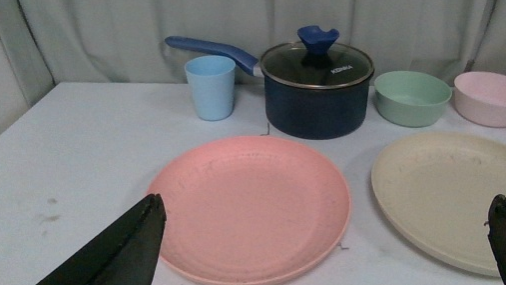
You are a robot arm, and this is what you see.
Query: How far ahead of the fingertips, along the gripper's axis, is the pink plate at (258, 205)?
Result: 0.268 m
Query: How far from the tips of my gripper is the beige plate at (436, 182)?
Result: 0.433 m
Query: Which horizontal and vertical shift centers the end effector on the pink plate at (258, 205)?
Result: 0.035 m left, 0.252 m down
